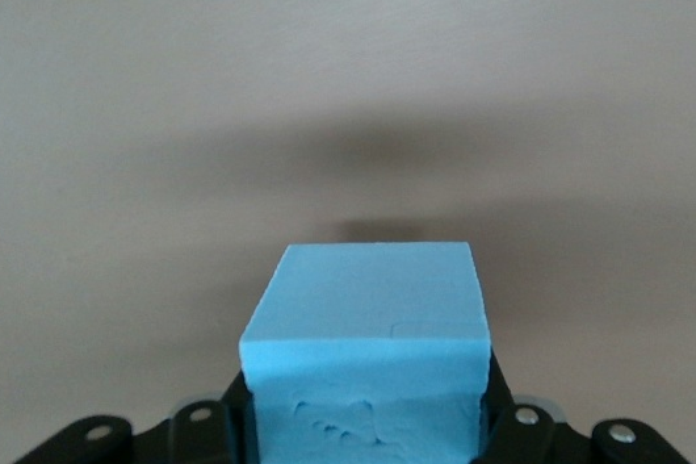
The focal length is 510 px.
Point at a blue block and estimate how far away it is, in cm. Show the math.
Location: (367, 338)
Endpoints: (242, 362), (487, 362)
Span in the image = 487 - 242 = 245 px
Actual span ≈ 6.0 cm
Depth = focal length * actual span / span in the image = 510 * 6.0 / 245 = 12.5 cm
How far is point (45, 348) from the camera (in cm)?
23.4
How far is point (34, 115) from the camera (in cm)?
20.9
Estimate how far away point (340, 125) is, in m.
0.21
